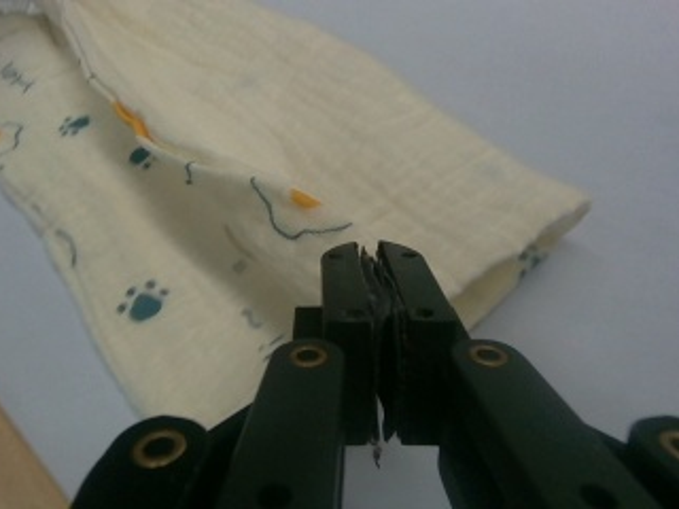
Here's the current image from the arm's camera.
Q1. Pick the nearer of the surface at (306,208) and the surface at (332,121).
A1. The surface at (306,208).

Q2. Compute the depth of the surface at (213,94) in camera coordinates. (in cm) Roughly is fine.
A2. 21 centimeters.

Q3. How far is the surface at (450,482) located from the surface at (213,94)? (in cm) Roughly is fine.
A3. 20 centimeters.

Q4. How big is the depth gap between the surface at (465,47) and the surface at (315,389)? (in cm) Roughly is fine.
A4. 17 centimeters.

Q5. i need the depth for the surface at (450,482)
(in cm) Roughly is fine.
A5. 7 centimeters.

Q6. Is the surface at (293,107) more than 49 centimeters from where the picture was taken?
A6. Nope.

